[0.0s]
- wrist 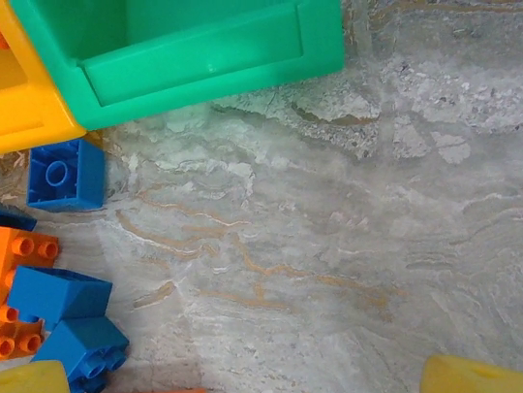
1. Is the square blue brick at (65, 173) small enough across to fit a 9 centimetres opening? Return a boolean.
true
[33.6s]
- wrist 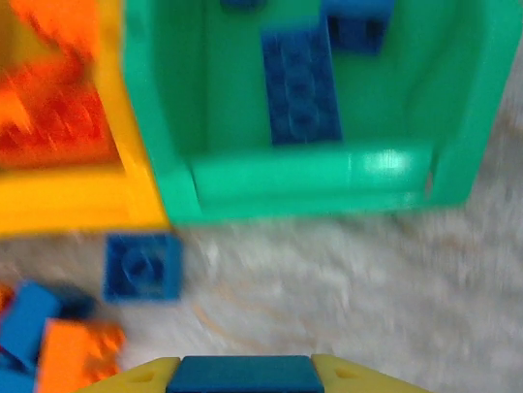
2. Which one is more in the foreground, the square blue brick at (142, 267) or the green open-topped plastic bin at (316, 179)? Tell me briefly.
The green open-topped plastic bin, it seems.
